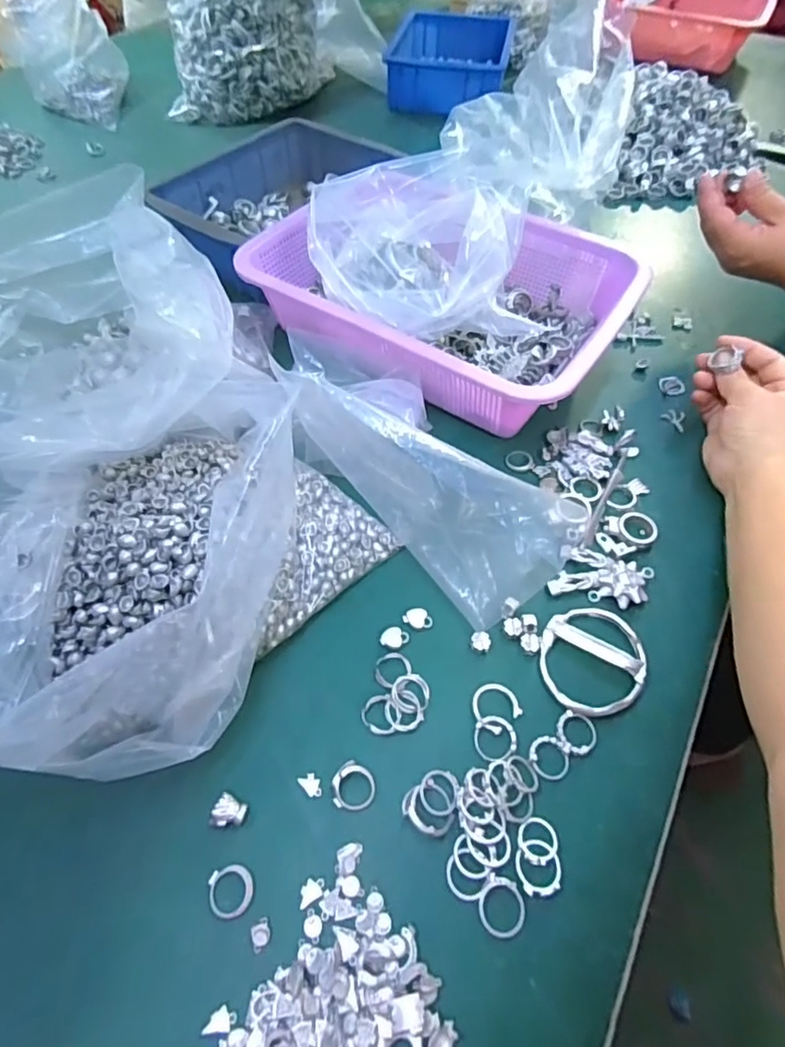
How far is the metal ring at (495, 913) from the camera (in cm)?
26.2
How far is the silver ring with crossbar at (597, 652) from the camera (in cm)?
33.3
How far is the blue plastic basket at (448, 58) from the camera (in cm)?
91.5
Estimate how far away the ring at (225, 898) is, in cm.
26.8
